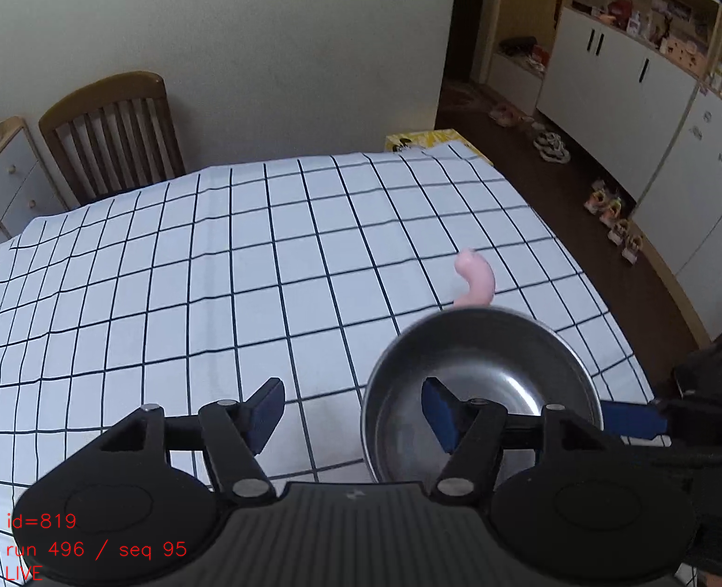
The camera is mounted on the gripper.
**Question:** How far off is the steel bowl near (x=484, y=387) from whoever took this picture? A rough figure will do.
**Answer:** ~175 millimeters

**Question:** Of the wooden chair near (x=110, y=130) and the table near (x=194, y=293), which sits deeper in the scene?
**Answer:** the wooden chair

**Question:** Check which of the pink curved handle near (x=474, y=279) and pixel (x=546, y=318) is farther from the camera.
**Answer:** pixel (x=546, y=318)

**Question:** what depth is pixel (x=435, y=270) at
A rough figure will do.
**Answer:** ~278 millimeters

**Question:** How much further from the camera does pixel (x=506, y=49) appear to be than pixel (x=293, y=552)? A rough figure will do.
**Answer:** ~1905 millimeters

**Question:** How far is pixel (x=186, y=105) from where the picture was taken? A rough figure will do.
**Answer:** ~767 millimeters

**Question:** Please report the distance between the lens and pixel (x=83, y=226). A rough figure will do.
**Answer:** ~298 millimeters

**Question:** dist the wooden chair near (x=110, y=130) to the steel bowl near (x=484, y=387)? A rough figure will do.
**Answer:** ~1057 millimeters

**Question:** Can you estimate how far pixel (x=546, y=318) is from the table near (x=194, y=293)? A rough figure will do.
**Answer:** ~282 millimeters

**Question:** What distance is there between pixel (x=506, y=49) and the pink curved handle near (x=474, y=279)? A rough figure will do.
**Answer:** ~2703 millimeters

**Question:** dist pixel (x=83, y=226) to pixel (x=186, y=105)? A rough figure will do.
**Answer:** ~661 millimeters

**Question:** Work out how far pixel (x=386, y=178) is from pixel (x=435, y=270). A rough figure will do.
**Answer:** ~125 millimeters

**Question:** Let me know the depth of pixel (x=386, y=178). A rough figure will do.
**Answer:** ~346 millimeters

